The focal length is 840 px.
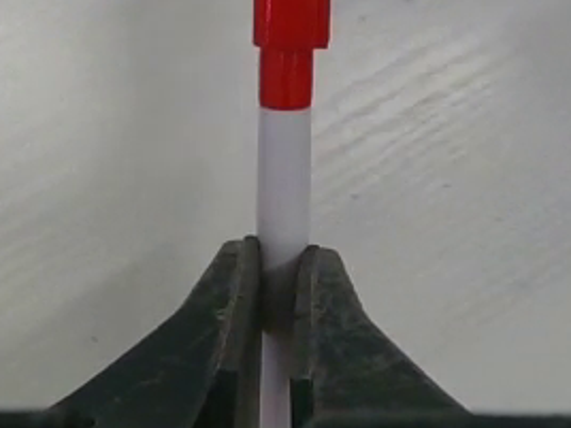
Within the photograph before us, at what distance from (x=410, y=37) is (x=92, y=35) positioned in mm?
72

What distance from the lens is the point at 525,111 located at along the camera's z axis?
8.06 inches

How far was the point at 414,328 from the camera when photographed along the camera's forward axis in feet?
0.692

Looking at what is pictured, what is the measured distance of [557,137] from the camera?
208 mm

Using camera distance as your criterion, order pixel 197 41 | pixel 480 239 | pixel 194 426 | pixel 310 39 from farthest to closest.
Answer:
1. pixel 480 239
2. pixel 197 41
3. pixel 310 39
4. pixel 194 426

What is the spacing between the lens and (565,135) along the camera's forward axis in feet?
0.685

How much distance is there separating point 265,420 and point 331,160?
7.8cm

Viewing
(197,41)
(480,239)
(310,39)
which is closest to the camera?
(310,39)

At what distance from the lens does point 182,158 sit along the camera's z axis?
18.8 centimetres

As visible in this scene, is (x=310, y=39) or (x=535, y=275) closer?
(x=310, y=39)

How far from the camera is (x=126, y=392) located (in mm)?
83

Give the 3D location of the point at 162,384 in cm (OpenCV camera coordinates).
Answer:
(-1.2, 1.7, 8.6)

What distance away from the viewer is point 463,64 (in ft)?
0.650

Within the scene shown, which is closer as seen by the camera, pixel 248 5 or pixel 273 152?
pixel 273 152

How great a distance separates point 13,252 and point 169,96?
0.157 feet

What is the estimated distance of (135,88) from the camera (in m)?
0.182

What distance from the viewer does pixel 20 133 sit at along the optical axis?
178 millimetres

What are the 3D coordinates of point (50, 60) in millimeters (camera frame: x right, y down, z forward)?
(-50, -33, 177)

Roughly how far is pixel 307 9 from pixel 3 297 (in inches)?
3.97

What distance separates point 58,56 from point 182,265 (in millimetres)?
54

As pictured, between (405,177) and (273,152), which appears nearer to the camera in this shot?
(273,152)

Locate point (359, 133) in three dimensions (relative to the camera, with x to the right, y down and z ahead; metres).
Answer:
(0.017, -0.019, 0.196)

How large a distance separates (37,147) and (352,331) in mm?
104
